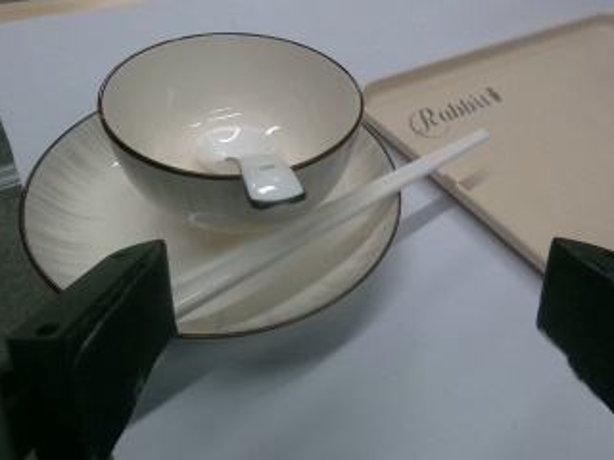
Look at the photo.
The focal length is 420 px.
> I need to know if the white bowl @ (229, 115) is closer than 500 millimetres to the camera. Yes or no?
Yes.
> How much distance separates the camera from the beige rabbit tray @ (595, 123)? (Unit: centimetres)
32.4 centimetres.
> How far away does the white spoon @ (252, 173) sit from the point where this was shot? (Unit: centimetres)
14.0 centimetres.
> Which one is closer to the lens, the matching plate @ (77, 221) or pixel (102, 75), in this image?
The matching plate @ (77, 221).
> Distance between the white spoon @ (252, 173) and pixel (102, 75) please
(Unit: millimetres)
249 millimetres.
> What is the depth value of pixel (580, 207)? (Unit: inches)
10.2 inches.
